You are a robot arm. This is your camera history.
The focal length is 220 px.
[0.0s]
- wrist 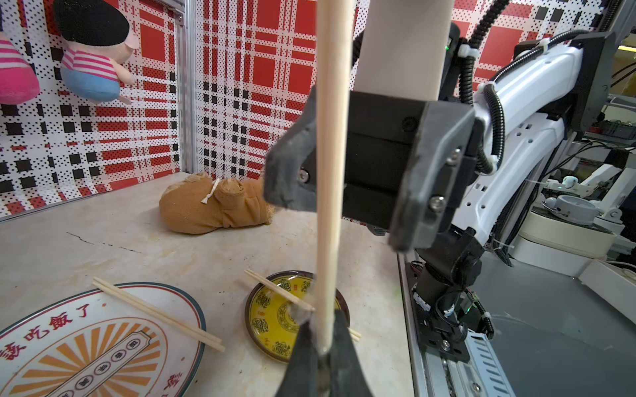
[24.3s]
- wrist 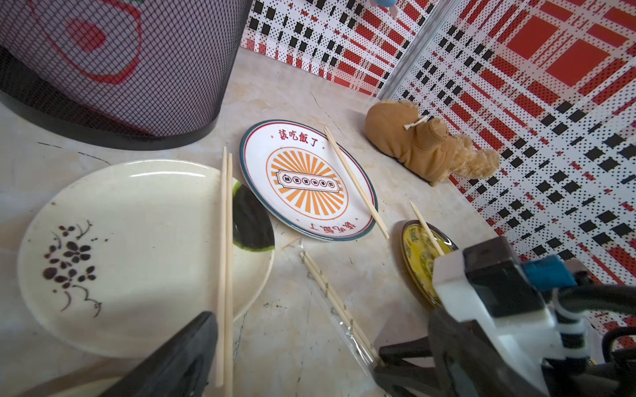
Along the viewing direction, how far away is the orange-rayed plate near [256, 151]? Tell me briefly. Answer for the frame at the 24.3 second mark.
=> The depth is 283 mm.
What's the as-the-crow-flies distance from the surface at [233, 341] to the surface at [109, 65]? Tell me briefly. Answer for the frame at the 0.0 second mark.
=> Roughly 537 mm.
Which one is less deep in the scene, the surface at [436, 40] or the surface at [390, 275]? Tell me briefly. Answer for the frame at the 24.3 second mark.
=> It's the surface at [390, 275].
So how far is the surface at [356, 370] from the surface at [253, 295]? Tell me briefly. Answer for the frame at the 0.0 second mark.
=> Looks like 308 mm.
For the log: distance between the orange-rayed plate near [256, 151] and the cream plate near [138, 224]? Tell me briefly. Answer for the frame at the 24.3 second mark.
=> Somewhere around 145 mm.
